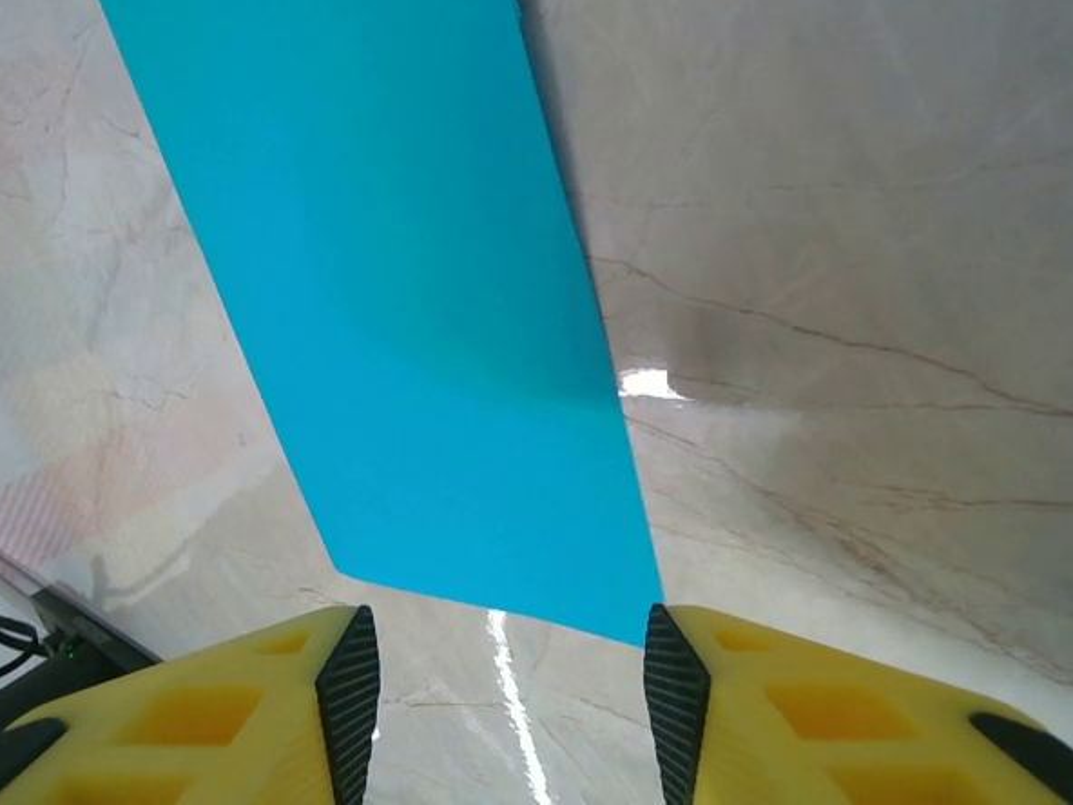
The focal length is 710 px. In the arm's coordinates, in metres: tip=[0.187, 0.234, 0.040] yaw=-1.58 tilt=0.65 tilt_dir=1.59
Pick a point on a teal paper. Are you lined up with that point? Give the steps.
Teal paper: pixel (336, 87)
Going straight down, the gripper lands at: (634, 509)
Offset right in the image ≈ -0.059 m
Offset up in the image ≈ 0.062 m
Image right, in the arm's axes = (cos(yaw), sin(yaw)) = (cos(-1.58), sin(-1.58)) = (-0.009, -1.000)
Image up, in the arm's axes = (-sin(yaw), cos(yaw)) = (1.000, -0.009)
Move = offset right * image right + offset up * image up = -0.059 * (-0.009, -1.000) + 0.062 * (1.000, -0.009) = (0.063, 0.058) m
Target = tip + move = (0.187, 0.234) + (0.063, 0.058) = (0.250, 0.292) m
Distance to move = sqrt(0.063^2 + 0.058^2) = 0.086 m
Lined up (within 0.02 m)? 0.086 >= 0.02, so no
